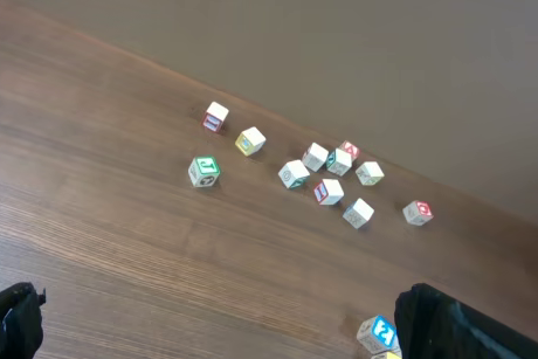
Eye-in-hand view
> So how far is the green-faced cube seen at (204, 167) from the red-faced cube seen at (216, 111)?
11.8 centimetres.
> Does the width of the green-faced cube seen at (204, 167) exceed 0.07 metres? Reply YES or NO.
NO.
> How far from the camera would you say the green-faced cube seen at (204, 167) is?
51.0 centimetres.
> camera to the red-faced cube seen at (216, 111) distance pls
58.8 centimetres.
